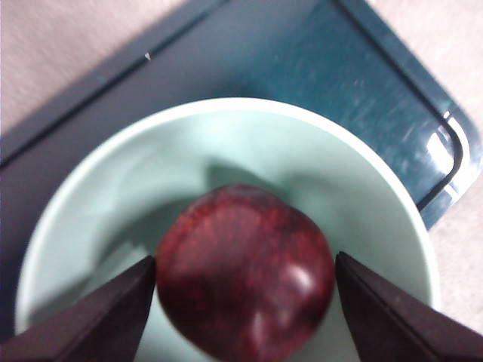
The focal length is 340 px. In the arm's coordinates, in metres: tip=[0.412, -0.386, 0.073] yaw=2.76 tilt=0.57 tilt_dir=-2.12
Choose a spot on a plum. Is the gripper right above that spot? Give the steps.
Plum: at (245, 272)
Going straight down, the gripper lands at: (249, 263)
Offset right in the picture ≈ -0.005 m
Offset up in the picture ≈ -0.001 m
Picture right, in the arm's axes = (cos(yaw), sin(yaw)) = (cos(2.76), sin(2.76)) = (-0.928, 0.372)
Picture up, in the arm's axes = (-sin(yaw), cos(yaw)) = (-0.372, -0.928)
Move = offset right × picture right + offset up × picture up = -0.005 × (-0.928, 0.372) + (-0.001) × (-0.372, -0.928) = (0.005, -0.001) m
Goal = tip + move = (0.412, -0.386) + (0.005, -0.001) = (0.417, -0.387) m
Distance to move = √(0.005² + (-0.001)²) = 0.005 m
Lined up (within 0.02 m)? 0.005 < 0.02, so yes
